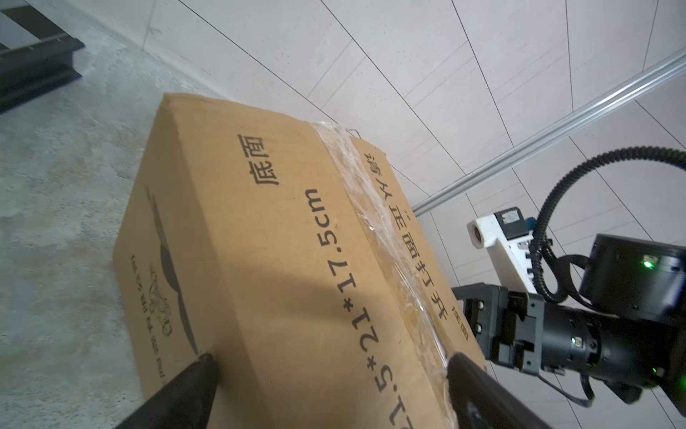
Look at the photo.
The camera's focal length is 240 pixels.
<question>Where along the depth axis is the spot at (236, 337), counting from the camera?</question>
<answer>about 0.081 meters</answer>
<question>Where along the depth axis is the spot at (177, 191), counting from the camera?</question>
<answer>about 0.101 meters</answer>
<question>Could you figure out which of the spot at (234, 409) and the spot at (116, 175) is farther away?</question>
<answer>the spot at (116, 175)</answer>
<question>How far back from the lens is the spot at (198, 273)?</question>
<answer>about 0.095 meters</answer>
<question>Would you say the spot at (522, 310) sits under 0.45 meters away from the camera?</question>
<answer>yes</answer>
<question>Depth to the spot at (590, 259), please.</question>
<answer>about 0.221 meters</answer>
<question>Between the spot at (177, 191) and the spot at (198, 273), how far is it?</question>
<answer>about 0.034 meters</answer>
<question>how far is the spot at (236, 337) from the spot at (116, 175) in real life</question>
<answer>about 0.258 meters</answer>
